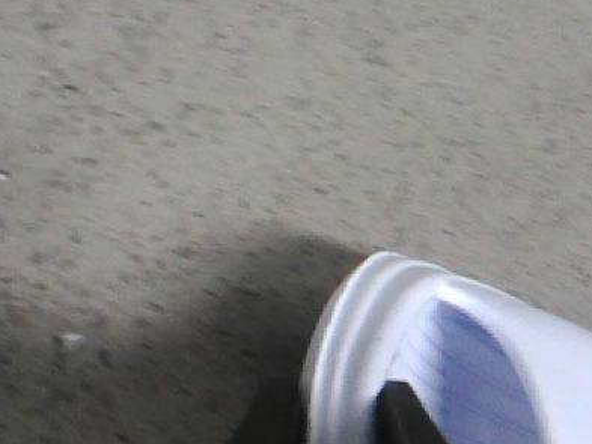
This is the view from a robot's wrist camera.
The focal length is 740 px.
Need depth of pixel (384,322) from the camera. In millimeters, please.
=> 123 millimeters.
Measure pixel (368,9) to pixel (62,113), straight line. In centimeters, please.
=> 10.3 centimeters.
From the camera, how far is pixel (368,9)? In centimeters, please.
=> 22.1 centimeters.
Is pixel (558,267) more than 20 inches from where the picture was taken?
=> No.
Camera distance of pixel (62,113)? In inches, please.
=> 6.2 inches.
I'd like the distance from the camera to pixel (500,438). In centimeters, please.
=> 14.4 centimeters.
